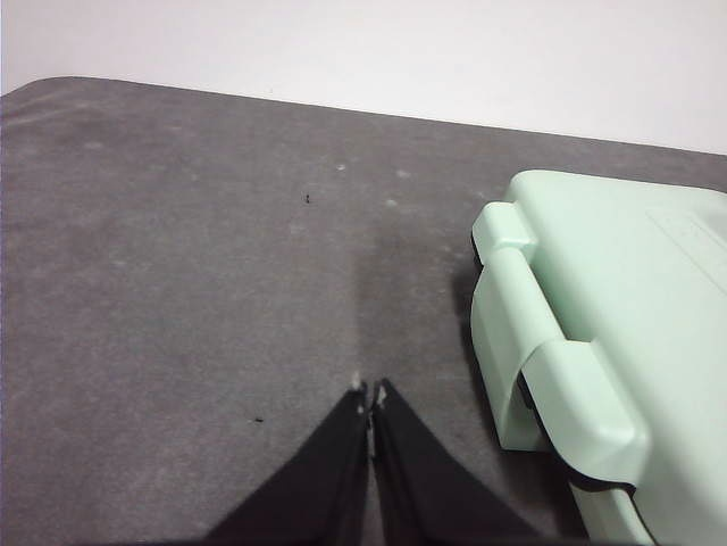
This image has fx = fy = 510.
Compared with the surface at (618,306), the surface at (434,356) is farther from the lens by 8.8 cm.
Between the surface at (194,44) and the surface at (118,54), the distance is 9.7 cm.
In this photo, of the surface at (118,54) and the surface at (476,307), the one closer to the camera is the surface at (476,307).
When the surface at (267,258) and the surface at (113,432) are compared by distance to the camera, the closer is the surface at (113,432).
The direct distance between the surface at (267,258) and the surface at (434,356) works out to 14.2 cm.
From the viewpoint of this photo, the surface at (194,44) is 65.2 cm away.
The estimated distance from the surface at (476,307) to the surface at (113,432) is 19.3 cm.
